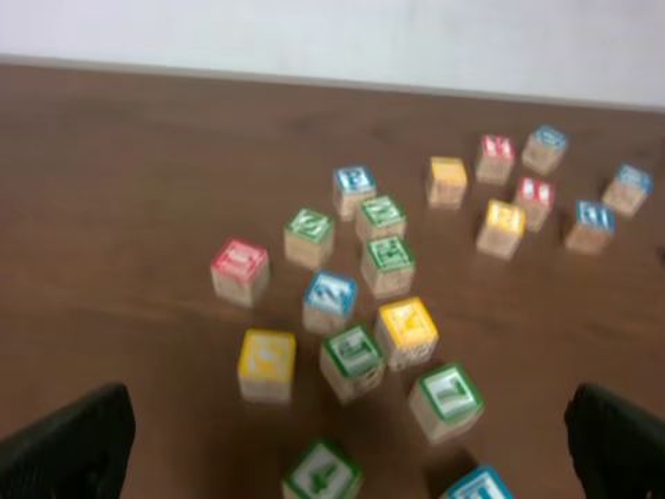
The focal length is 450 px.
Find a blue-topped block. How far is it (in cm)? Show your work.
Position in the image: (333, 290)
Edges: (309, 286), (355, 299)
Size in pixels = sqrt((355 - 309)**2 + (299 - 286)**2) = 48 px
Actual size ~ 3.3 cm
Depth = focal length * actual size / size in pixels = 450 * 3.3 / 48 = 30.9 cm
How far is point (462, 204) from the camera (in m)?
0.422
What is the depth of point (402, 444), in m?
0.271
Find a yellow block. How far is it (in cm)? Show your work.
Position in the image: (268, 347)
Edges: (241, 352), (293, 358)
Size in pixels = sqrt((293 - 241)**2 + (358 - 352)**2) = 52 px
Actual size ~ 3.1 cm
Depth = focal length * actual size / size in pixels = 450 * 3.1 / 52 = 26.8 cm
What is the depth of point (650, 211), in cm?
44.1
